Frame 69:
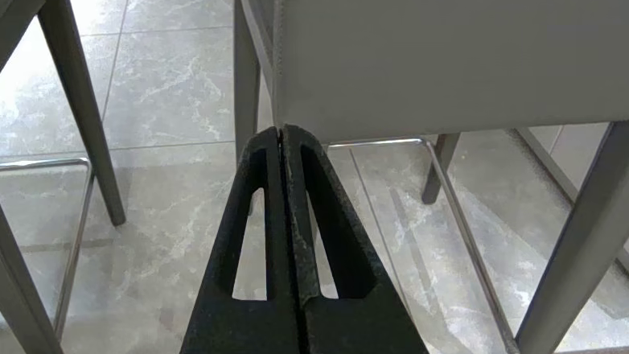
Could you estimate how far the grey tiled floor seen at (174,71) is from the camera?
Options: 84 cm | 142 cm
142 cm
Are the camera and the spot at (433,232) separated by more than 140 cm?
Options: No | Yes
No
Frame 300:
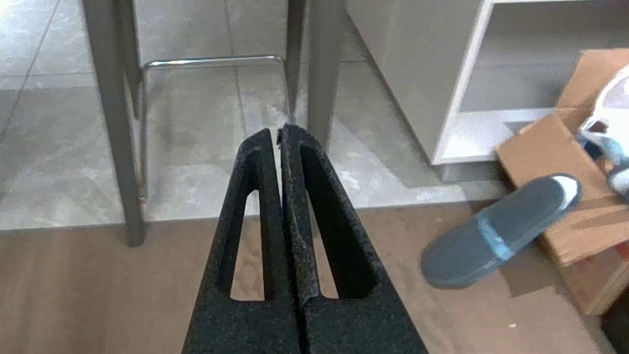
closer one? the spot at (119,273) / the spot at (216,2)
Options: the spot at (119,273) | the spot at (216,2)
the spot at (119,273)
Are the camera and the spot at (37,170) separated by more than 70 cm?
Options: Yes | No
Yes
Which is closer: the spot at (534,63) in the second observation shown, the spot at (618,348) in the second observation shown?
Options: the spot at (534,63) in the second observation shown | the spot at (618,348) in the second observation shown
the spot at (618,348) in the second observation shown
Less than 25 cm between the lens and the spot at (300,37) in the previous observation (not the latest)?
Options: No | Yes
No
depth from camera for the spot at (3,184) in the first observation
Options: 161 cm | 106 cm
106 cm
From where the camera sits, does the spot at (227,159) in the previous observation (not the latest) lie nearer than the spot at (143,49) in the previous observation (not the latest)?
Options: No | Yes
Yes
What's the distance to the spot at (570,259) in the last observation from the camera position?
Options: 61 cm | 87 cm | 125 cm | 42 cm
87 cm
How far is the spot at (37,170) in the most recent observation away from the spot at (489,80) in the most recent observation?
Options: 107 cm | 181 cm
107 cm
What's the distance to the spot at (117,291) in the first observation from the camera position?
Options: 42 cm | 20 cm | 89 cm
89 cm
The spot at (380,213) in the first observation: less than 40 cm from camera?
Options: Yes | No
No
